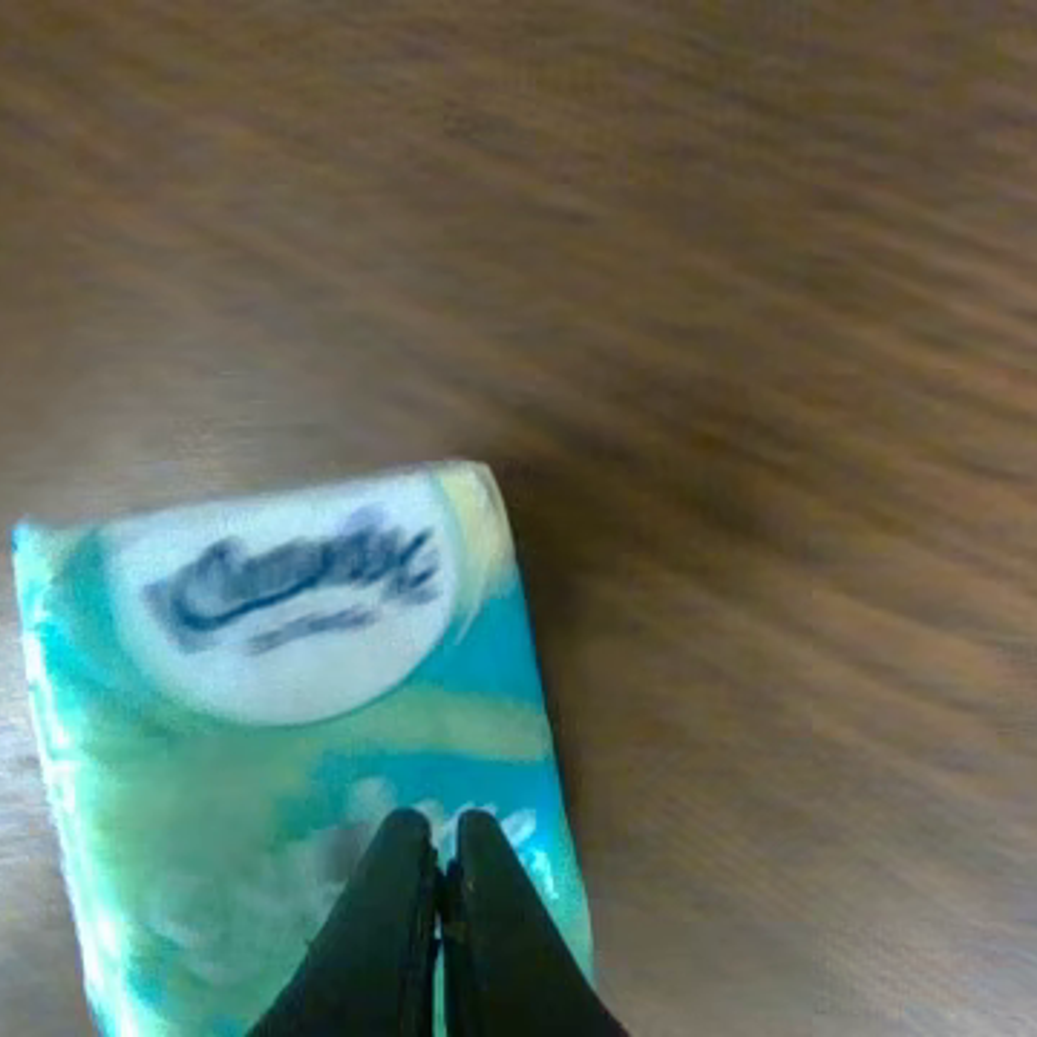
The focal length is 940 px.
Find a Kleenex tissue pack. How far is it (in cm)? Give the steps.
Pixel: (280, 643)
Opposite edges: (51, 793), (541, 704)
Size in pixels = sqrt((541 - 51)^2 + (793 - 704)^2) = 498 px
Actual size ≈ 5.4 cm
Depth = focal length * actual size / size in pixels = 940 * 5.4 / 498 = 10.2 cm
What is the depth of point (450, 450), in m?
0.13
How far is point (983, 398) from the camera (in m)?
0.10
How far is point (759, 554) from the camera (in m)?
0.12
